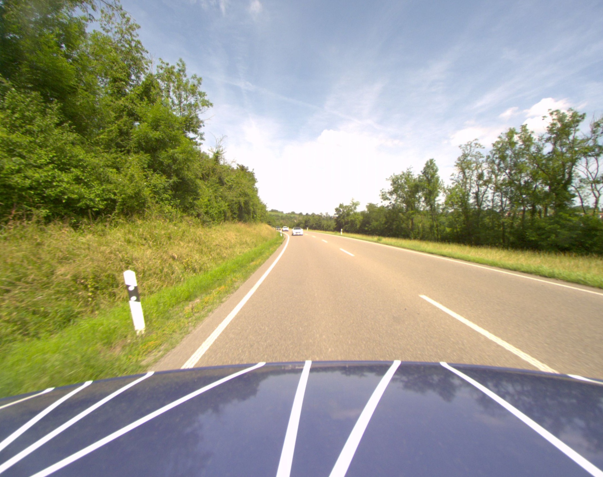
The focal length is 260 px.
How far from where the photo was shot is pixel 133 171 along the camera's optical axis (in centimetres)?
1024

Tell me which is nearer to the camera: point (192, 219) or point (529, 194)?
point (192, 219)

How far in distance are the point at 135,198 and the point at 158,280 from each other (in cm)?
470

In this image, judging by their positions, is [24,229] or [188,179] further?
[188,179]

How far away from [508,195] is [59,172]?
1652 inches

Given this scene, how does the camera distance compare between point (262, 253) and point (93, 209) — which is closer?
point (93, 209)

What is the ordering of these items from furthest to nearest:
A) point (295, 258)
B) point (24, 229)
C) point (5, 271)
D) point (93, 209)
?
1. point (295, 258)
2. point (93, 209)
3. point (24, 229)
4. point (5, 271)

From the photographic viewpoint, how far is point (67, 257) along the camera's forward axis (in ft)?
20.5

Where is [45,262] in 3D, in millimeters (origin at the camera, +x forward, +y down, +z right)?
(5640, 488, -5298)

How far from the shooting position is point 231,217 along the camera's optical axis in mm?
26406

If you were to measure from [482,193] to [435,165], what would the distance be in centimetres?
1048

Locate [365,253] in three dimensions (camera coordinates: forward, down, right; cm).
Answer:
(1475, 87, 362)

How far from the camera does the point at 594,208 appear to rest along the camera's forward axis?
1294 inches

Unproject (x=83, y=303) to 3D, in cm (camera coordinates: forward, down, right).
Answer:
(538, 128, -429)

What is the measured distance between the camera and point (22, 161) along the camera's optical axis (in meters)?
6.65

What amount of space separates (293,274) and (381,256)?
6331 mm

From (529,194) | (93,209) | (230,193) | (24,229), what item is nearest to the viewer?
(24,229)

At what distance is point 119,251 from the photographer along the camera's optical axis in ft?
25.8

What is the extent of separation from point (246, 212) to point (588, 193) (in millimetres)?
43119

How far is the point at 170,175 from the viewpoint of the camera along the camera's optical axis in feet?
48.1

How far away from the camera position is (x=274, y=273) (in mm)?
9595

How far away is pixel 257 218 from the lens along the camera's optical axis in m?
43.0

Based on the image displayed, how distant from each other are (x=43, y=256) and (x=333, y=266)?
8.43 meters
